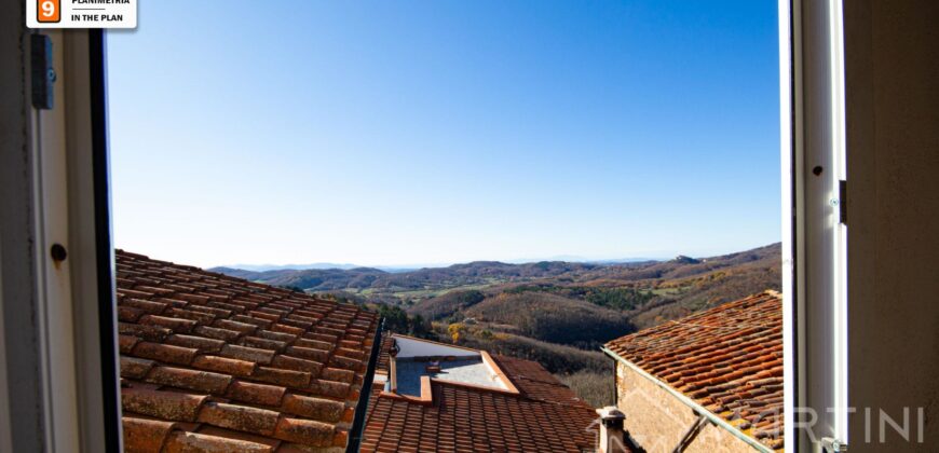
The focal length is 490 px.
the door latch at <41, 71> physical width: 2.4 cm
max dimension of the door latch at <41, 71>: 7.5 cm
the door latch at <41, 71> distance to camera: 49.7 cm
